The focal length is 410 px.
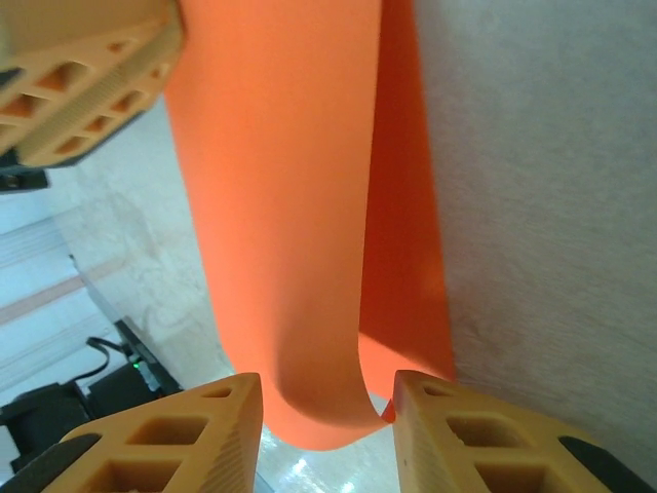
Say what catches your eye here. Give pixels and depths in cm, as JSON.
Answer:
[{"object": "paper", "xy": [278, 185], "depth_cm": 9.9}]

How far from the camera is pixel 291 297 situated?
0.360 feet

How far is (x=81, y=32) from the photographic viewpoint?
8.4 cm

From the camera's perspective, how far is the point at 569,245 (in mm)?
61

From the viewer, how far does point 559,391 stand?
0.242ft

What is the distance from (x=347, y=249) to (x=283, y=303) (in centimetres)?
3.1

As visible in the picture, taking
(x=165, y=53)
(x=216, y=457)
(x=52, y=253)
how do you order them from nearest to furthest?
(x=216, y=457) → (x=165, y=53) → (x=52, y=253)

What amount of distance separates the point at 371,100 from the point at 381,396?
0.09 m

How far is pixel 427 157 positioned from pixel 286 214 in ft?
0.13

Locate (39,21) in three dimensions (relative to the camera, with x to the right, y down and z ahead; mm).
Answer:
(-57, -44, 80)

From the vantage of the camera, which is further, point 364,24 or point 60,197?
point 60,197

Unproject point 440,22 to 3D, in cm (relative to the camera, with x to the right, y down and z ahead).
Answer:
(1.7, -3.3, 6.0)

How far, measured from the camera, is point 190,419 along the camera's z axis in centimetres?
7.2

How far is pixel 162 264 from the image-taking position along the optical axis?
0.24 m

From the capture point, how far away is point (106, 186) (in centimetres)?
25.8

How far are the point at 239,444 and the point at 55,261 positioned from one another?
0.70 meters

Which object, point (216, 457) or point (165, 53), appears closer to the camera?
point (216, 457)

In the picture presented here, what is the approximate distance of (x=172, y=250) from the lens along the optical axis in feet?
0.70
